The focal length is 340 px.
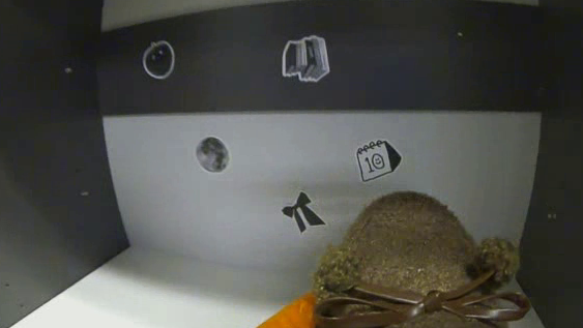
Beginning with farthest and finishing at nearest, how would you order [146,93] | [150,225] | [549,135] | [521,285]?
1. [150,225]
2. [146,93]
3. [521,285]
4. [549,135]

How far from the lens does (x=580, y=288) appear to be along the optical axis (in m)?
0.156

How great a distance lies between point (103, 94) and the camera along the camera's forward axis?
35.2cm

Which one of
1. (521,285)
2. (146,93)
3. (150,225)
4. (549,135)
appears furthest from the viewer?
(150,225)

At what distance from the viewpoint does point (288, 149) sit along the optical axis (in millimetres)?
311

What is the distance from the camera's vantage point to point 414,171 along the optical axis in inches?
11.28

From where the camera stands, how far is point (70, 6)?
27.3 cm

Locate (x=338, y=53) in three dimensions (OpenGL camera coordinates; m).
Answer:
(0.040, 0.111, -0.275)

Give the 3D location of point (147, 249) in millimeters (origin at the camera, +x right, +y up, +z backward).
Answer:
(-197, -133, -405)

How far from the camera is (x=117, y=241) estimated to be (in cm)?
38.9

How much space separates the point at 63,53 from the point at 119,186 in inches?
7.79

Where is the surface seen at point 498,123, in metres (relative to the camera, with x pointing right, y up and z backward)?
(0.186, 0.039, -0.254)

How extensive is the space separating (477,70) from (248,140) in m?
0.227

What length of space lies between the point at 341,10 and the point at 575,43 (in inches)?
8.09

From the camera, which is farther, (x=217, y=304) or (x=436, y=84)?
(x=217, y=304)

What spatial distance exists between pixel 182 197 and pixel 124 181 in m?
0.091

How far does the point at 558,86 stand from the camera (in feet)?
0.665

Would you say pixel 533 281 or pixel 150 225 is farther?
pixel 150 225

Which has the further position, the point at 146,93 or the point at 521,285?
the point at 146,93

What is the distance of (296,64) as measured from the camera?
11.29 inches

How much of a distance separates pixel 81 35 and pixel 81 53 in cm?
2.4

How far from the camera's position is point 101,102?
0.356m

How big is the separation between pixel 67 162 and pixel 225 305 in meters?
0.241
